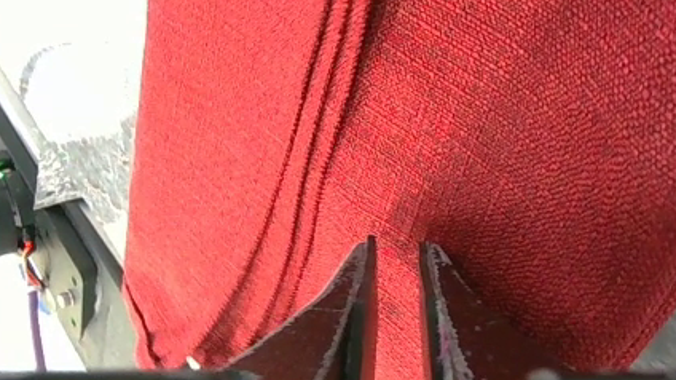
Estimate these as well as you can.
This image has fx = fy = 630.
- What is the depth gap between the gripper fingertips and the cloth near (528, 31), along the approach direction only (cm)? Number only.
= 1.9
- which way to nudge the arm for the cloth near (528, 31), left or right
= right
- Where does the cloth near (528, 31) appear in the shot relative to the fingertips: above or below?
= above
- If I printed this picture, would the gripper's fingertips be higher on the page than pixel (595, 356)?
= yes
